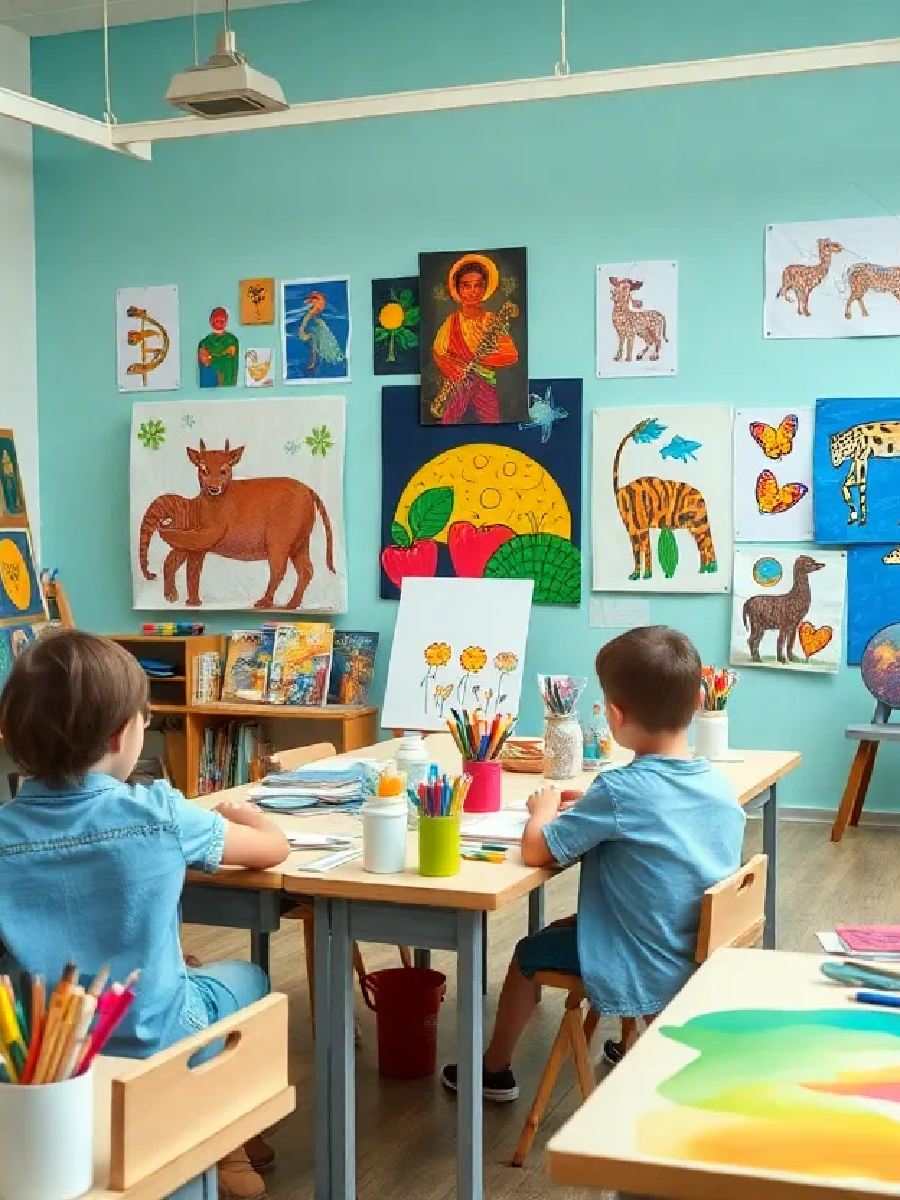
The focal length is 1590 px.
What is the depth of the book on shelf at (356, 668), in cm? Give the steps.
Endpoints: (357, 631), (349, 705)
Actual span ≈ 33.4 cm
Span in the image = √((357 - 349)² + (705 - 631)²) = 74 px
Depth = focal length · actual span / span in the image = 1590 · 33.4 / 74 = 717.6 cm
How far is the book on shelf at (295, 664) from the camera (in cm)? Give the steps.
Endpoints: (300, 622), (300, 705)
Actual span ≈ 37.0 cm
Span in the image = 705 - 622 = 83 px
Depth = focal length · actual span / span in the image = 1590 · 37.0 / 83 = 708.8 cm
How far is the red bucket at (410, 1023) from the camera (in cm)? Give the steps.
Endpoints: (405, 966), (404, 1080)
Actual span ≈ 25.8 cm
Span in the image = √((405 - 404)² + (1080 - 966)²) = 114 px
Depth = focal length · actual span / span in the image = 1590 · 25.8 / 114 = 359.8 cm
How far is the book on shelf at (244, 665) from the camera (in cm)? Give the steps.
Endpoints: (251, 630), (243, 701)
Actual span ≈ 32.2 cm
Span in the image = √((251 - 243)² + (701 - 630)²) = 71 px
Depth = focal length · actual span / span in the image = 1590 · 32.2 / 71 = 721.1 cm
